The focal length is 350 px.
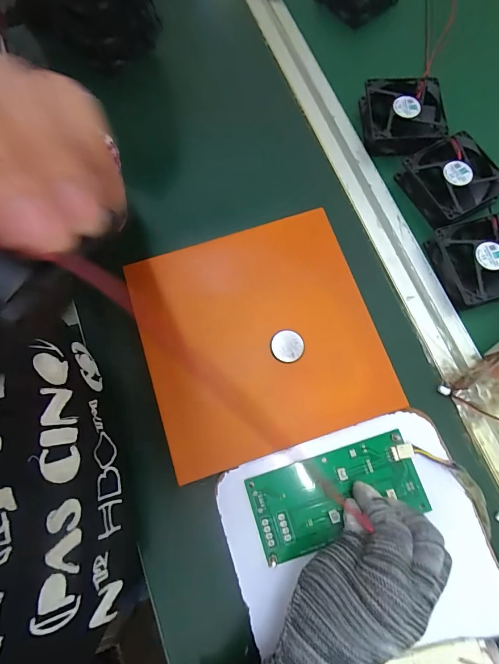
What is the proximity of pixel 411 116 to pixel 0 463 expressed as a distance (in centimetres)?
47.4

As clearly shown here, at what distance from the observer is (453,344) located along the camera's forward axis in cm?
32.7

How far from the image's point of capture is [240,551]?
27.1 cm

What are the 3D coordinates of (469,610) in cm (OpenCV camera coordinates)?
(16.3, 20.7, 25.9)

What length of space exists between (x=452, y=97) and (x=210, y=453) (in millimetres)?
574

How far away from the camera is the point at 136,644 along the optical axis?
73.1 centimetres

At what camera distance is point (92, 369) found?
0.953 ft

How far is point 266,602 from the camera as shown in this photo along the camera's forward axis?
262 mm

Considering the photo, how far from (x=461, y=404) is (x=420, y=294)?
10.8 centimetres

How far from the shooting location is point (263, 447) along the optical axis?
293mm

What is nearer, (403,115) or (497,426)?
(497,426)

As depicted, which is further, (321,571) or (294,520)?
(294,520)

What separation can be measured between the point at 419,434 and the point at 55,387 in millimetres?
283

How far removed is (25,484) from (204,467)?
0.125 metres

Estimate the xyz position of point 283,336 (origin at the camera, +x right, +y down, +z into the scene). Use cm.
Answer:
(3.0, 0.4, 30.6)

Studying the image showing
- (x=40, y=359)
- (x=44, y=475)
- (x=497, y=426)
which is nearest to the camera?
(x=44, y=475)

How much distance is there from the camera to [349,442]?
291 millimetres

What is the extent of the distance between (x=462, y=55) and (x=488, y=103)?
8.7cm

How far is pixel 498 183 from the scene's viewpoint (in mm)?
348

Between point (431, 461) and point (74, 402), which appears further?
point (431, 461)

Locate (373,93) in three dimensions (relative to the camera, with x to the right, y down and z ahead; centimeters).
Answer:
(13.5, -26.0, 38.1)

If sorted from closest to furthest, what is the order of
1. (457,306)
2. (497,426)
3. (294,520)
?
(294,520) < (497,426) < (457,306)

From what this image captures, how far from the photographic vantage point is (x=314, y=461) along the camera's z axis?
288 millimetres
